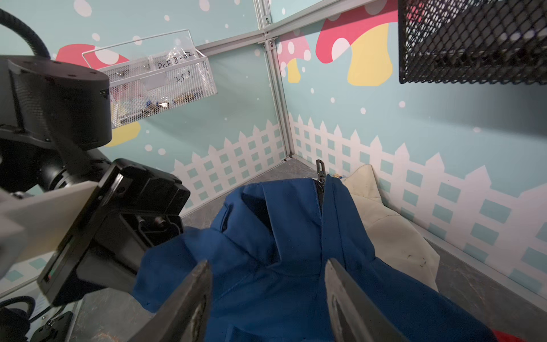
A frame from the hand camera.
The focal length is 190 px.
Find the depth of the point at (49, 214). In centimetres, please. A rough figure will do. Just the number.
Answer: 11
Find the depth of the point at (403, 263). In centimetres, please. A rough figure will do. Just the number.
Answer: 31
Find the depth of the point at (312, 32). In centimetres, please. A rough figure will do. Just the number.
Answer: 49
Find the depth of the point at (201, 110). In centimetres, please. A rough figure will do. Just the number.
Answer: 63
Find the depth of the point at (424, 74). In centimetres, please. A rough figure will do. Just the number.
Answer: 18
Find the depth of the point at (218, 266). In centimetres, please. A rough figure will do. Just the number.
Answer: 13
